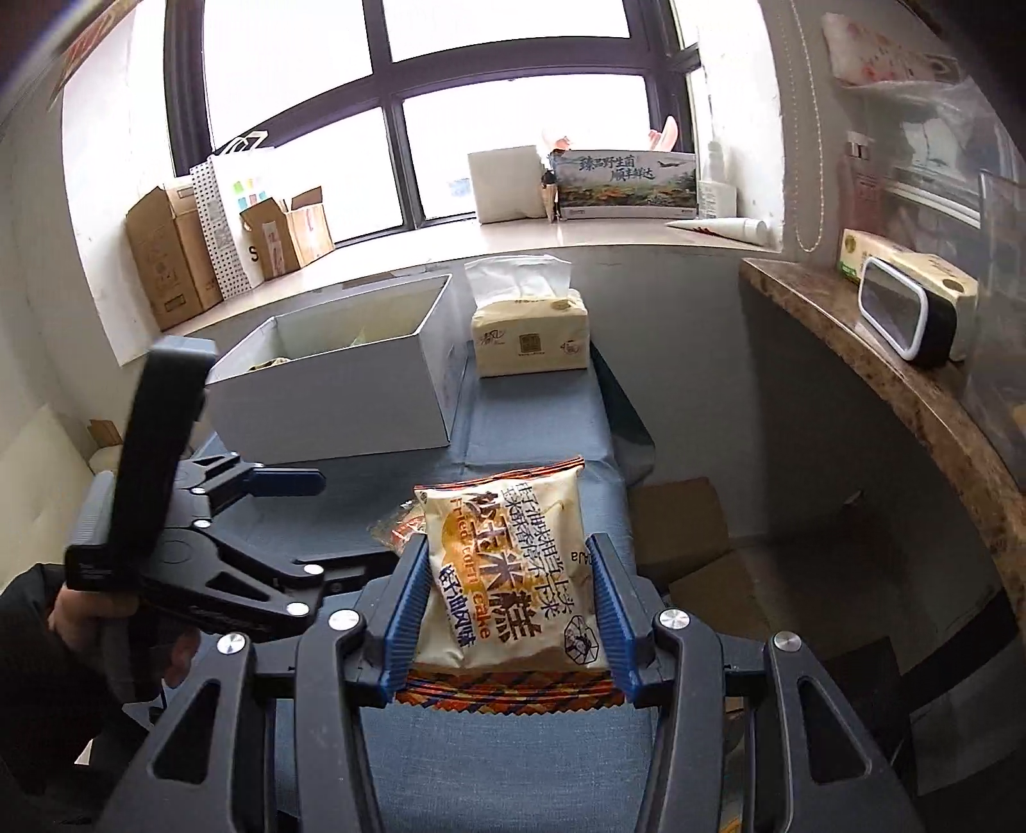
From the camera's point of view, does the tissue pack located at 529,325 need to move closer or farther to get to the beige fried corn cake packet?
Closer
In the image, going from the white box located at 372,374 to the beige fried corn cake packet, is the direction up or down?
Down
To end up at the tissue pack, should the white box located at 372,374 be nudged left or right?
Right
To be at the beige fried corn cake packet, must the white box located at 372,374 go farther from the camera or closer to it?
Closer
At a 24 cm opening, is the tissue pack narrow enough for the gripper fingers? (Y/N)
Y
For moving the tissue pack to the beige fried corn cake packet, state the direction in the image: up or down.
Down
